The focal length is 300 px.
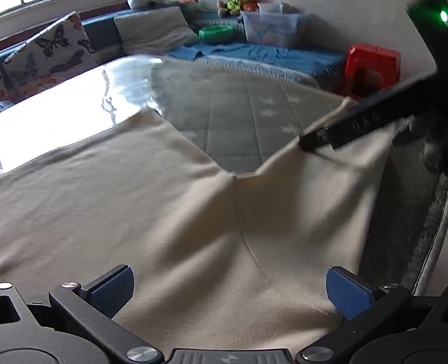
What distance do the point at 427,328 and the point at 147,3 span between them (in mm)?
2567

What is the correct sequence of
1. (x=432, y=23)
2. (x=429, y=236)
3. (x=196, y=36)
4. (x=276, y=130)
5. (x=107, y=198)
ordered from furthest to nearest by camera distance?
(x=196, y=36)
(x=276, y=130)
(x=107, y=198)
(x=429, y=236)
(x=432, y=23)

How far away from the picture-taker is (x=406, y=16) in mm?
1333

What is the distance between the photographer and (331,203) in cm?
20.0

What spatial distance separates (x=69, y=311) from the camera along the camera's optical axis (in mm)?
76

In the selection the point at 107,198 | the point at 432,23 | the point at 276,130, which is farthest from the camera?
the point at 276,130

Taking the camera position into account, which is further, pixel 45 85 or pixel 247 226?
pixel 45 85

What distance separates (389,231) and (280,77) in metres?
1.376

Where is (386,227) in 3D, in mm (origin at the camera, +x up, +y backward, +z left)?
(-32, -190, -117)

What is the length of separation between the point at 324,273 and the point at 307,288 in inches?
0.65

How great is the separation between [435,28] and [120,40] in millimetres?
2235

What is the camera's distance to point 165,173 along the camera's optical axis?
0.817 feet

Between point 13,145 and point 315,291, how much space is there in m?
0.410

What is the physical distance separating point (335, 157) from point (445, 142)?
0.307 ft

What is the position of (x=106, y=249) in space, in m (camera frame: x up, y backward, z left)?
(-0.044, -0.184, 0.078)

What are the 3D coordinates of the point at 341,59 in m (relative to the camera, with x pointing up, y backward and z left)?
(0.750, -1.605, -0.703)

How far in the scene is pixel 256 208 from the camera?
0.195 metres

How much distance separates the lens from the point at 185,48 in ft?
6.383

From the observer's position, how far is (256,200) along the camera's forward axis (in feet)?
0.650

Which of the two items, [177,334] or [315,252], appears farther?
[315,252]

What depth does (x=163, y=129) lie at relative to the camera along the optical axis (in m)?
0.309

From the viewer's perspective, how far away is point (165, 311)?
146 mm
